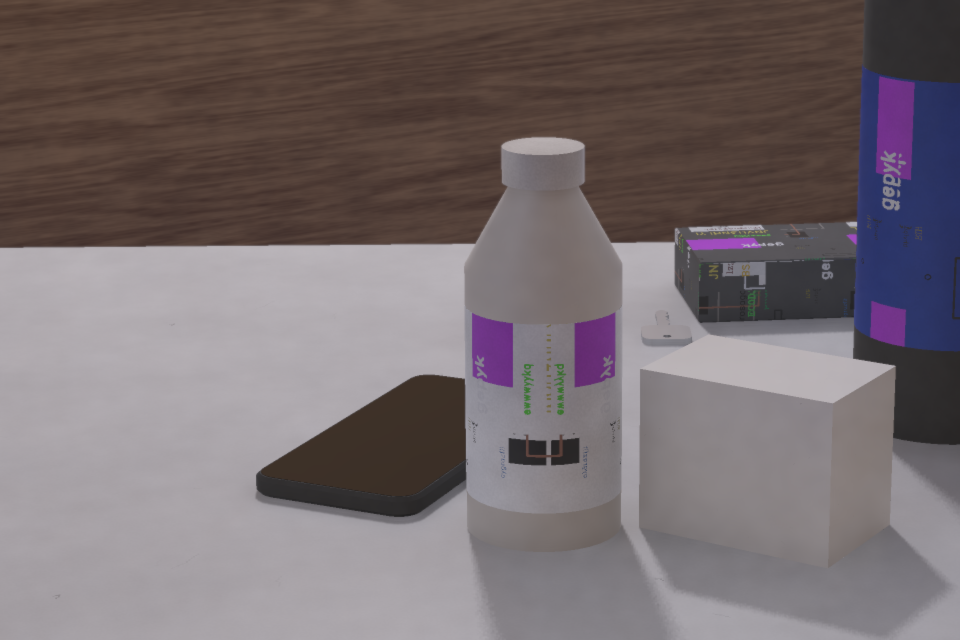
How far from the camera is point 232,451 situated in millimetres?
1052

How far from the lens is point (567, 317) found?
36.08 inches

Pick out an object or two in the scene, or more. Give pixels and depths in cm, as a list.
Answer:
- bottle [543, 360]: 92.0 cm

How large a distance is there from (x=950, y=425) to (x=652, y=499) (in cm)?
15.9

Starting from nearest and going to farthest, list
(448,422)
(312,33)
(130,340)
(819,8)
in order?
1. (448,422)
2. (130,340)
3. (312,33)
4. (819,8)

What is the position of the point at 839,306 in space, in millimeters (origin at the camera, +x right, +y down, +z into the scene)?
(172, -6, 1230)

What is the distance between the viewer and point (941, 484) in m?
1.006

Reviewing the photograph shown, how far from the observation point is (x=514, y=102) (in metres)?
3.630

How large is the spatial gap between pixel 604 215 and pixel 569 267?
2843 millimetres

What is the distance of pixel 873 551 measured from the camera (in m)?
0.938

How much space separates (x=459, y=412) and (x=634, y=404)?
8.3 centimetres

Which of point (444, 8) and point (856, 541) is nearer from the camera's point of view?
point (856, 541)

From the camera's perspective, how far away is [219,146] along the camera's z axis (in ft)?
11.235

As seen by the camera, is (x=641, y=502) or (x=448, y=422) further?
(x=448, y=422)

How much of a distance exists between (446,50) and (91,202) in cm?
54.9

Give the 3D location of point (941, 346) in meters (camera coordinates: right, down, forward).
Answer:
(0.187, 0.011, 1.041)

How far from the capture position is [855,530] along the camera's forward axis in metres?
0.938

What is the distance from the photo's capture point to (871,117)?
1039 millimetres
